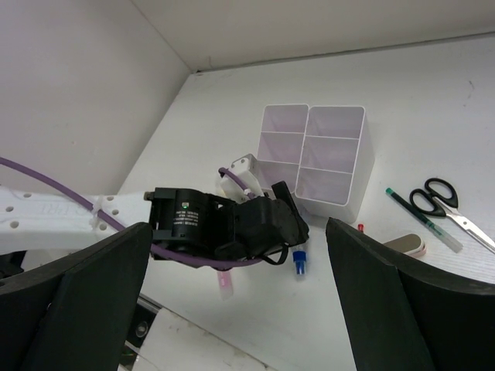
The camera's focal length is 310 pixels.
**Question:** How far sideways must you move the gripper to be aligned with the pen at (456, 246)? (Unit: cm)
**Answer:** right 30

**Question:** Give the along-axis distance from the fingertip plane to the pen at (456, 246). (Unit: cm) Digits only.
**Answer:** 13

